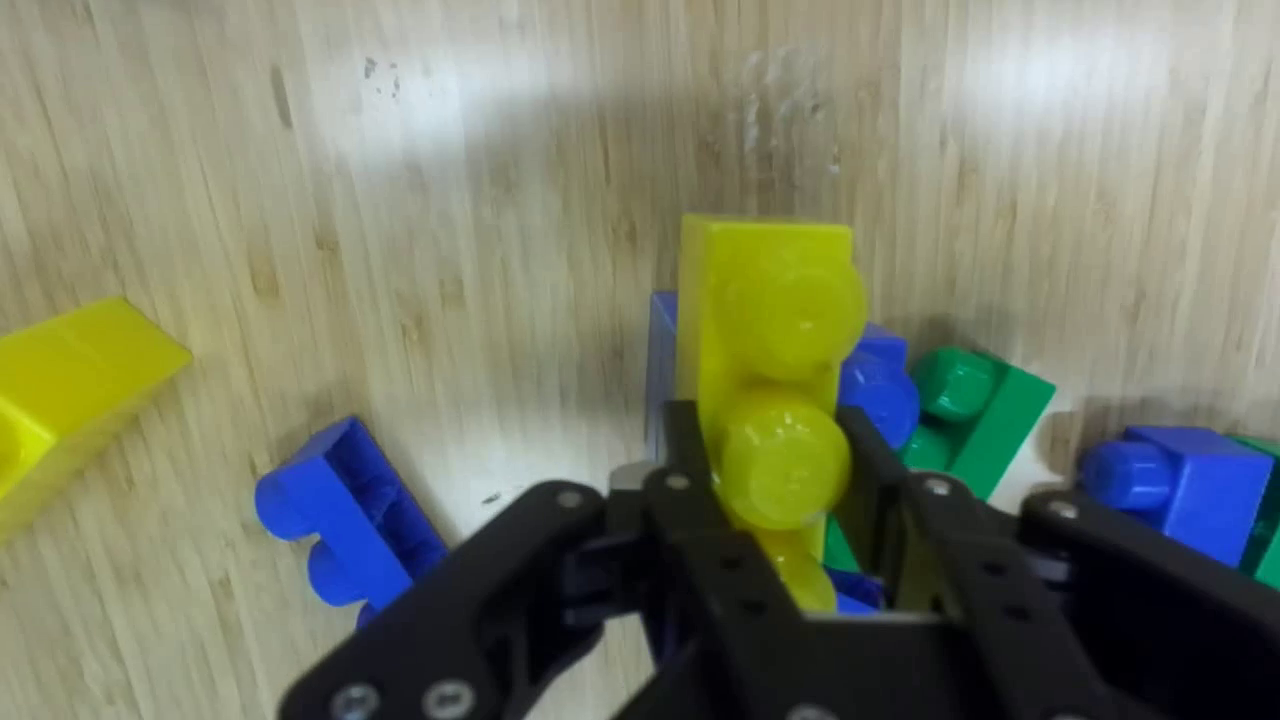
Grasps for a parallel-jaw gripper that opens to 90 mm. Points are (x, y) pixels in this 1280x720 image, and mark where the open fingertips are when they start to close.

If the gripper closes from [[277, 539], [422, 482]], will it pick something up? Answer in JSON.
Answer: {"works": true}

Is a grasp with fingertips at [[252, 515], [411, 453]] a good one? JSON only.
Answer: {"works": true}

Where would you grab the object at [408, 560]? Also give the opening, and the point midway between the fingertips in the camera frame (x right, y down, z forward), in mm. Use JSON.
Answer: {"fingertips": [[275, 545], [423, 473]], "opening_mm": 61, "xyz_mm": [-106, 53, 268]}

